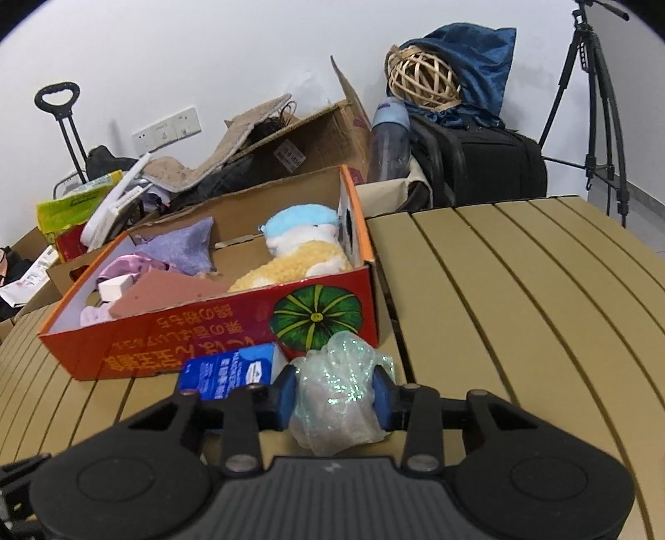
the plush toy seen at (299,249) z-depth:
22.4cm
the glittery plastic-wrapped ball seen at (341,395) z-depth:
13.1cm
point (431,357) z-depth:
20.0cm
